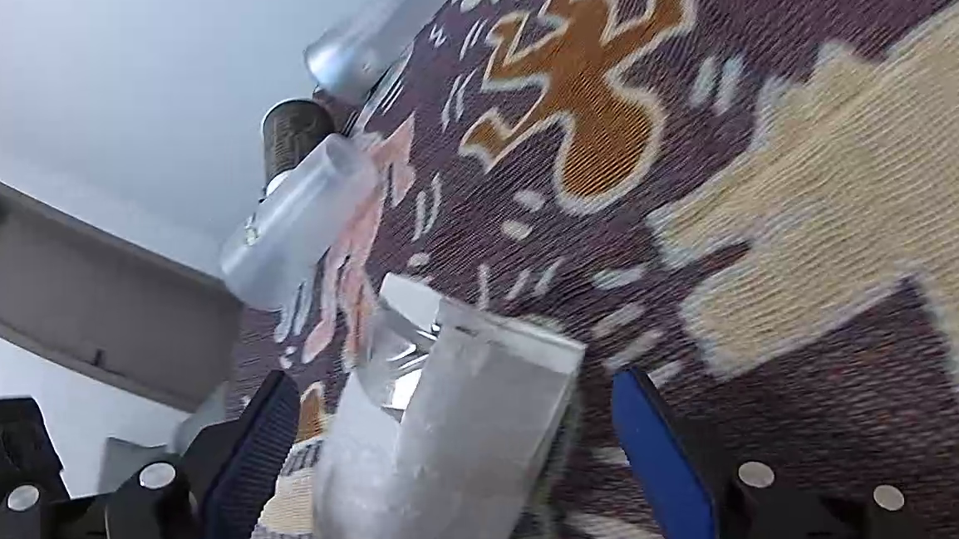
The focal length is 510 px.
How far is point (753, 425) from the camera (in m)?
0.108
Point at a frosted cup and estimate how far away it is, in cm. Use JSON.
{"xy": [307, 213], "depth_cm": 39.8}
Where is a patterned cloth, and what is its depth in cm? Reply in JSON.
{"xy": [791, 142], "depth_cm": 12.5}
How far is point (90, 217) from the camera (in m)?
2.397
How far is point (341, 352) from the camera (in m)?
0.329
